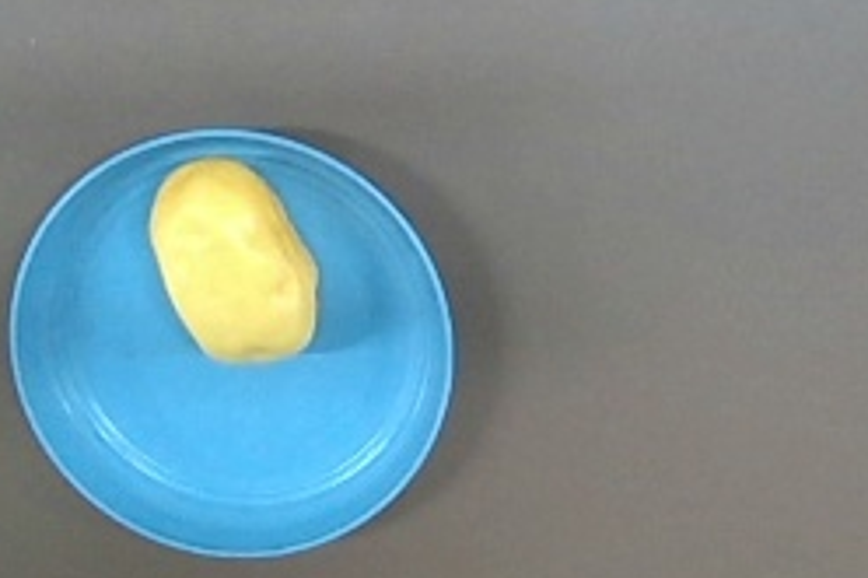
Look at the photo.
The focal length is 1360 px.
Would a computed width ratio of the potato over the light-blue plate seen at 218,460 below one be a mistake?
No
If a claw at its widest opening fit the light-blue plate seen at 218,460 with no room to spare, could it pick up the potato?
Yes
